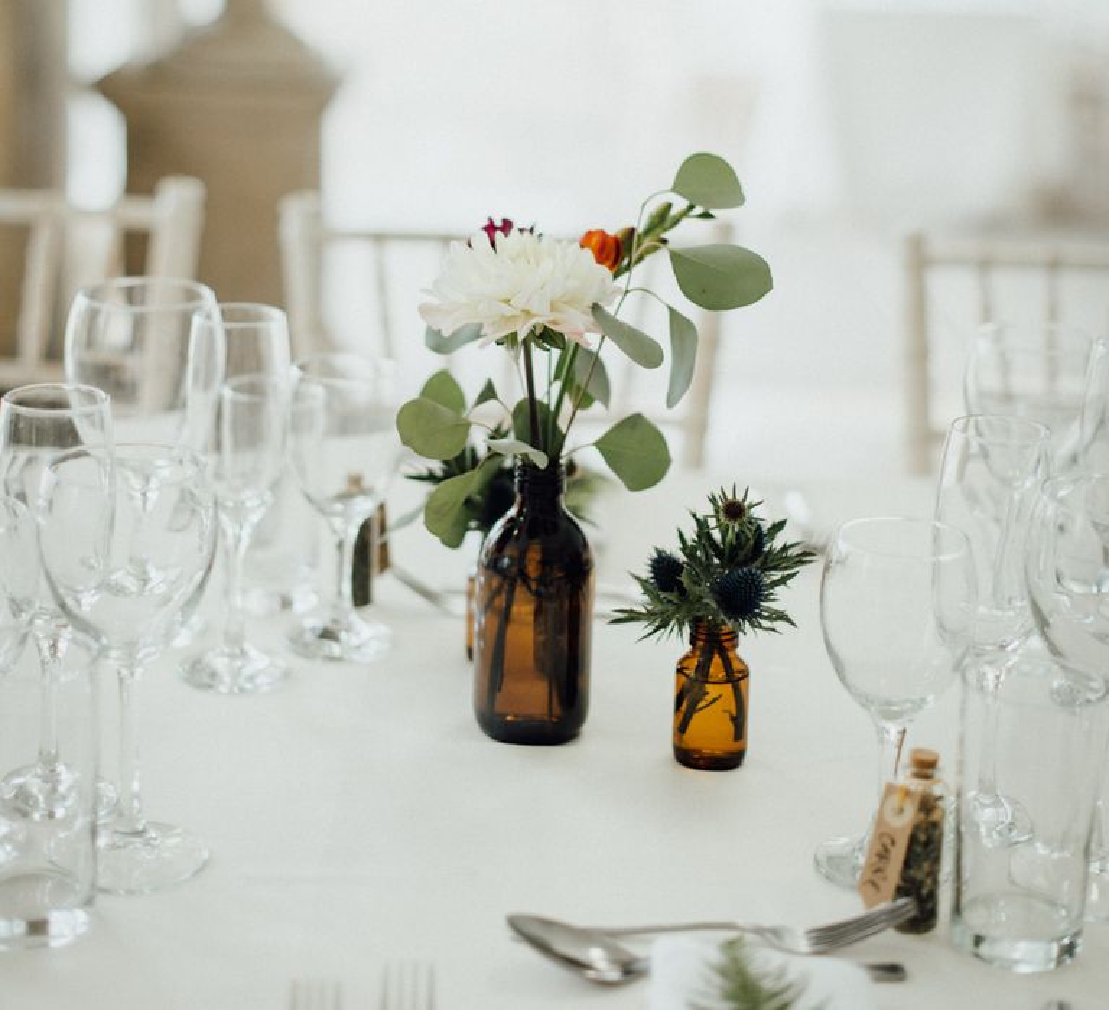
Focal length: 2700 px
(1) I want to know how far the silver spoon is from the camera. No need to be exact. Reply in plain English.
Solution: As far as I can tell, the silver spoon is 1.2 meters from the camera.
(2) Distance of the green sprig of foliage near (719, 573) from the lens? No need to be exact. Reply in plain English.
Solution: The camera depth at the green sprig of foliage near (719, 573) is 1.3 meters.
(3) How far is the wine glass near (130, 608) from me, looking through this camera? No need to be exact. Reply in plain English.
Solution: The distance between the lens and the wine glass near (130, 608) is 1.2 meters.
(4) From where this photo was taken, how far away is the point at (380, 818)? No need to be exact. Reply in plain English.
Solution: The picture puts the point at (380, 818) at a depth of 1.3 meters.
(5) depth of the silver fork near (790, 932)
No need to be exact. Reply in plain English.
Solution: The depth of the silver fork near (790, 932) is 1.2 meters.
